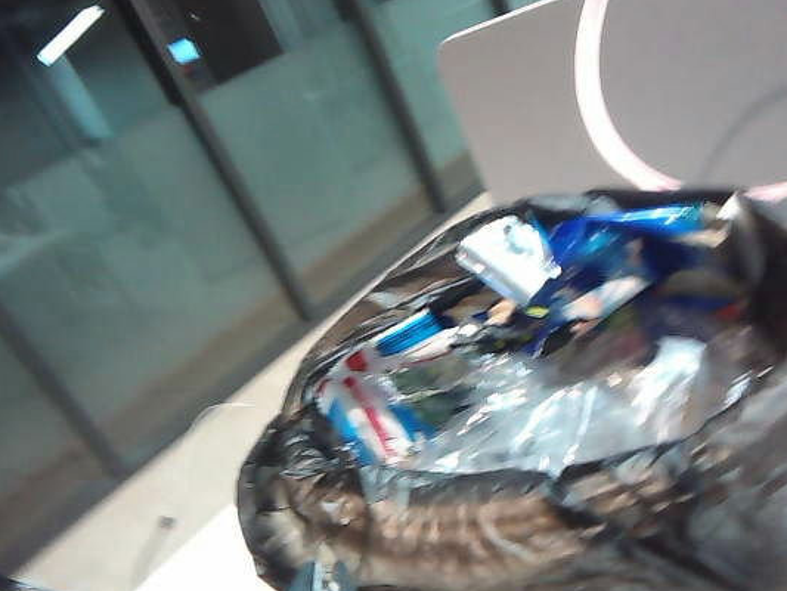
How far past the fingertips, in the pointing direction, is the black garbage bag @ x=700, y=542?
A: 7 cm
B: 4 cm
A
Which way is the black garbage bag, left or right of the gripper jaws?
A: right
B: left
A
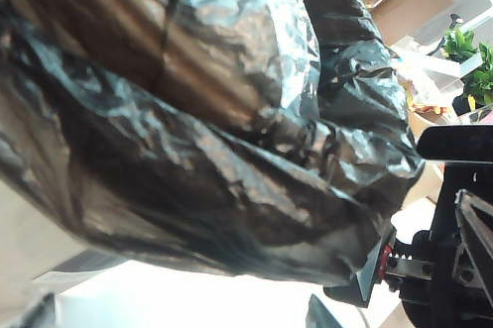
How far past the fingertips, in the pointing direction, is the black garbage bag @ x=106, y=70?
A: 6 cm
B: 3 cm
B
Which way is the black garbage bag @ x=106, y=70, left or right of the gripper jaws?
A: left
B: right
A
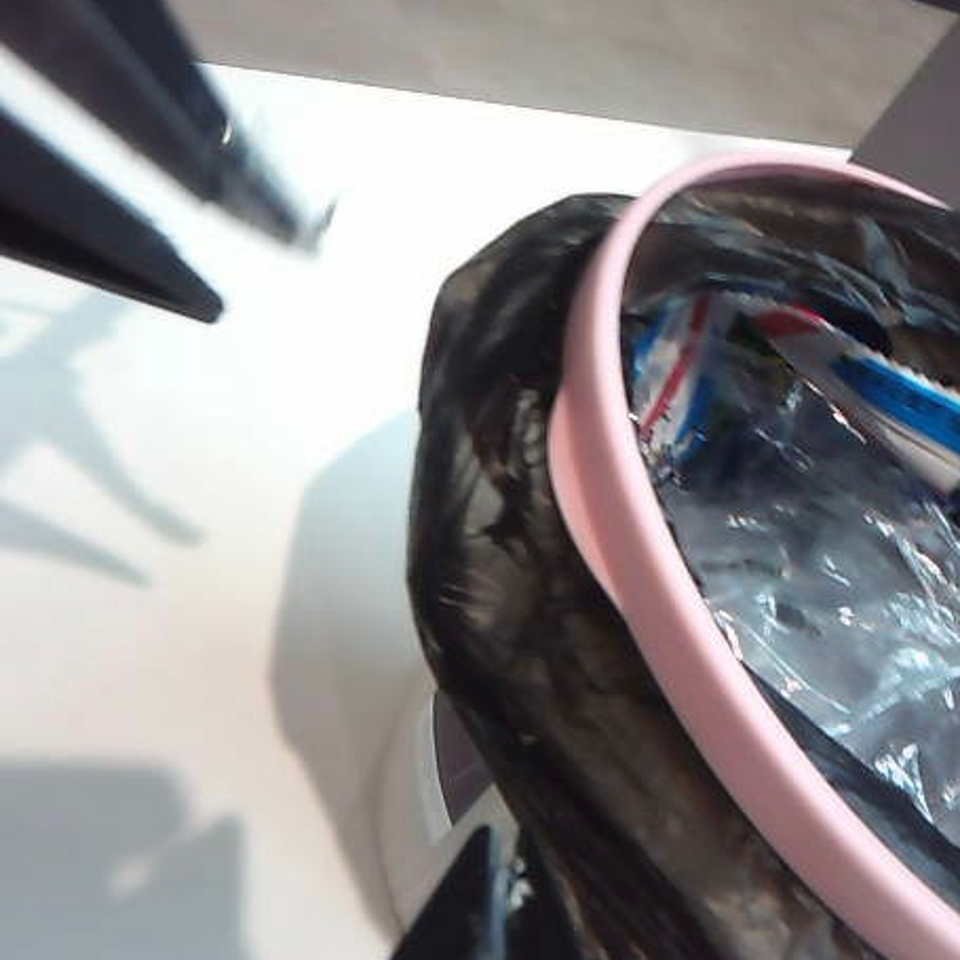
How far past the fingertips, in the pointing direction, is the black garbage bag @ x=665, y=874?
A: 6 cm
B: 4 cm
B
Which way is the black garbage bag, left or right of the gripper jaws?
A: right
B: left
A
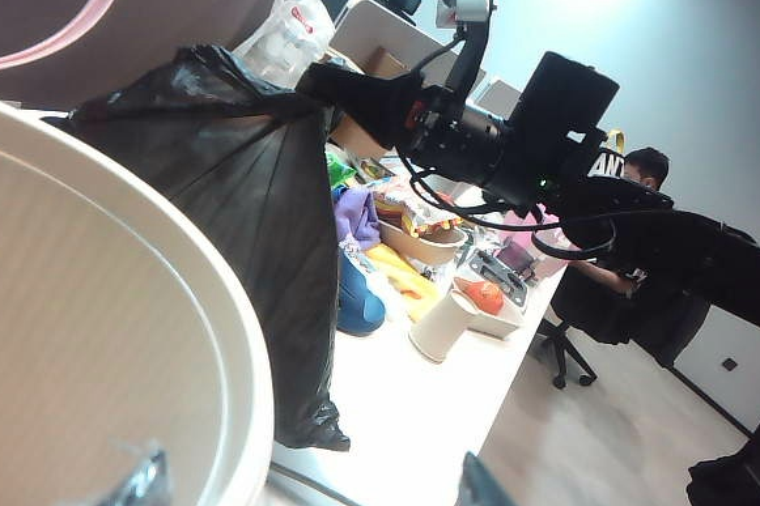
How far past the fingertips, in the pointing direction, is the black garbage bag @ x=229, y=144?
A: 22 cm
B: 38 cm
B
Which way is the black garbage bag @ x=229, y=144, left or right of the gripper jaws?
A: left
B: right
A
